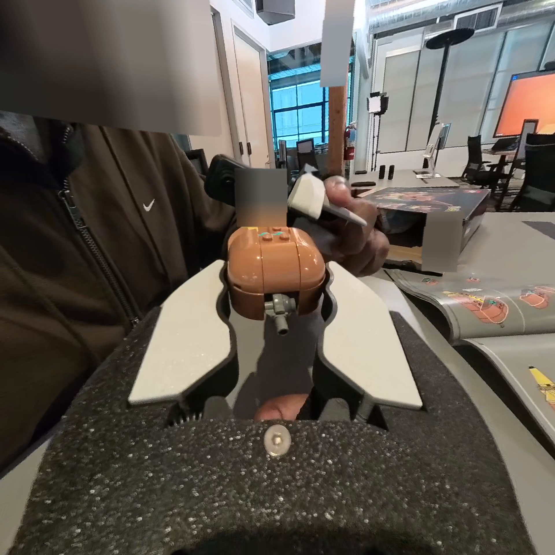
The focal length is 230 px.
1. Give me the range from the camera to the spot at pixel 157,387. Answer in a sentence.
The spot at pixel 157,387 is at a depth of 6.3 cm.
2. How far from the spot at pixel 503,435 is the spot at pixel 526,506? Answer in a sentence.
Taking depth into account, the spot at pixel 526,506 and the spot at pixel 503,435 are 4.2 cm apart.
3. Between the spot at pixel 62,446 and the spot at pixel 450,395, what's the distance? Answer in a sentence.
Measured point to point, the spot at pixel 62,446 and the spot at pixel 450,395 are 9.5 cm apart.
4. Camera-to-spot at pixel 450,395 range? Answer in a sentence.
The photo places the spot at pixel 450,395 at a depth of 6.4 cm.
